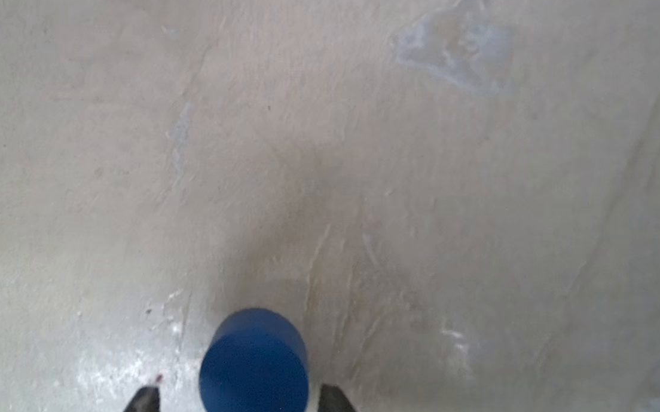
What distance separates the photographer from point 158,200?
0.380ft

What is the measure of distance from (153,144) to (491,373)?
0.116 metres

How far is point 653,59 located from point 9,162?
0.603ft

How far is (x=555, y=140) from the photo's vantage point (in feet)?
0.403

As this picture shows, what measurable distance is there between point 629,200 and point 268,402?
10.7 cm

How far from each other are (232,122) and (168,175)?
0.98 inches

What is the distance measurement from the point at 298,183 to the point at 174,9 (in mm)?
60

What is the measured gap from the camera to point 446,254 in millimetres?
124

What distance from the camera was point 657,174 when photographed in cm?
12.6

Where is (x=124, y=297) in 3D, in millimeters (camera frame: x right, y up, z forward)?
(-65, -27, 118)

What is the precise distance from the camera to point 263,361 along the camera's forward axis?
0.353 feet

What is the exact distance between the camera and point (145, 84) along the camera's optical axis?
0.112m

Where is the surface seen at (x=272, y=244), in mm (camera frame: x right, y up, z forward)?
(-18, -11, 120)

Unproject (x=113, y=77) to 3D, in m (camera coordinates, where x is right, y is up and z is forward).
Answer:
(-0.066, 0.037, 0.111)

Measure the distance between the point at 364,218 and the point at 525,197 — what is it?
1.67 inches

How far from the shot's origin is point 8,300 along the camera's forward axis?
115 mm

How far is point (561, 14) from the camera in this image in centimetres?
11.9

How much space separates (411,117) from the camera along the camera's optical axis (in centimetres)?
11.9
